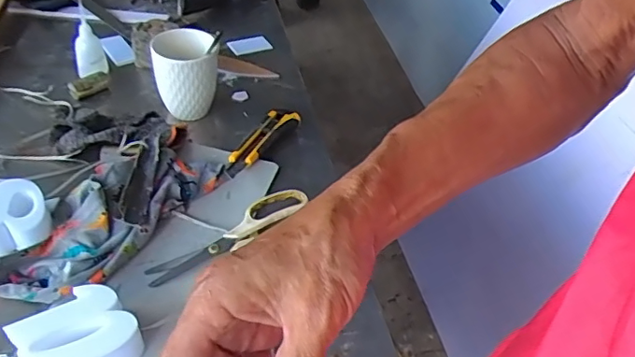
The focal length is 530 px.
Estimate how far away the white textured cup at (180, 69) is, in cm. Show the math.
Edge pixels: (185, 28), (185, 121)
Real span parallel to the image plane ≈ 12.6 cm
Span in pixels = 121 - 28 = 93 px
Distance from the camera = focal length × real span / span in pixels = 530 × 12.6 / 93 = 71.8 cm
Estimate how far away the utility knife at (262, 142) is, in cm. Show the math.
Edge pixels: (225, 172), (294, 111)
Real span parallel to the image plane ≈ 12.1 cm
Span in pixels = √((294 - 225)² + (172 - 111)²) = 92 px
Distance from the camera = focal length × real span / span in pixels = 530 × 12.1 / 92 = 69.7 cm
